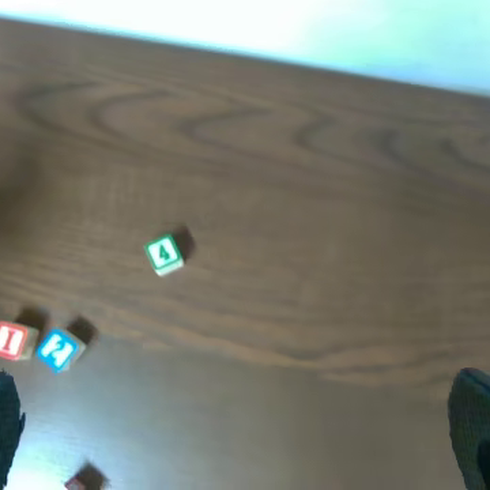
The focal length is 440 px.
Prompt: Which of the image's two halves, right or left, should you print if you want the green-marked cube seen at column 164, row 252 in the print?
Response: Left

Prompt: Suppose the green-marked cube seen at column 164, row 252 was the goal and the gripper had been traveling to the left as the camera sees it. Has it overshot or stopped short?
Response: Stopped short

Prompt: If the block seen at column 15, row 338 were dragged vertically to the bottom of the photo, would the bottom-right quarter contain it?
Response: No

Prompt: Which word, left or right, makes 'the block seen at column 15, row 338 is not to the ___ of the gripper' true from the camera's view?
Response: Right

